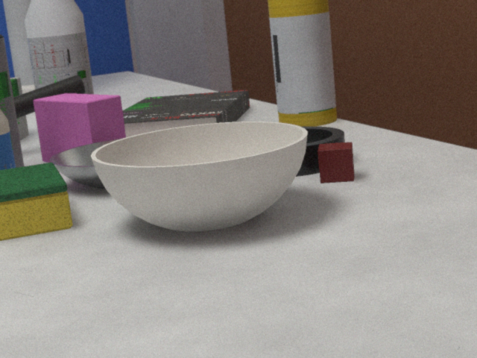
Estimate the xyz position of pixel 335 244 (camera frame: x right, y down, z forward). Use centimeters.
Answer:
(5.8, 3.9, 53.0)

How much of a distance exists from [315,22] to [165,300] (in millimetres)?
509

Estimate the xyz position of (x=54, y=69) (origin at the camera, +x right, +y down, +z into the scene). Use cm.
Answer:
(-20.3, -12.1, 97.2)

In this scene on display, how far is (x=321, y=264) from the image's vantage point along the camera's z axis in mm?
497

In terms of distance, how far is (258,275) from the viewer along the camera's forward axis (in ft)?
1.605

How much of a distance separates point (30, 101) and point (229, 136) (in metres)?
0.328

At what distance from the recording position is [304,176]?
28.00 inches

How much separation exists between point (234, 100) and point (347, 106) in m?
0.423

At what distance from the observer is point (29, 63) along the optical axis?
4.264 feet

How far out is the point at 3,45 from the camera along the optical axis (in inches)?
31.18

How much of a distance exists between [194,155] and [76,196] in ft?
0.379

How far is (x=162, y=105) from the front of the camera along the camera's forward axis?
103.6 cm

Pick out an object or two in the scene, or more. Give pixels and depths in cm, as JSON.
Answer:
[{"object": "book", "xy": [185, 110], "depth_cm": 97.6}, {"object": "bowl", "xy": [203, 183], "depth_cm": 53.9}]

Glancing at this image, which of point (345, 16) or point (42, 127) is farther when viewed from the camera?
point (345, 16)

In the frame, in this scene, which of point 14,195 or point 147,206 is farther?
point 14,195

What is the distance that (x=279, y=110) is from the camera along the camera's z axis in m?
0.947

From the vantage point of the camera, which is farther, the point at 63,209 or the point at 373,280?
the point at 63,209

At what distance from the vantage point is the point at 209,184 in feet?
1.770
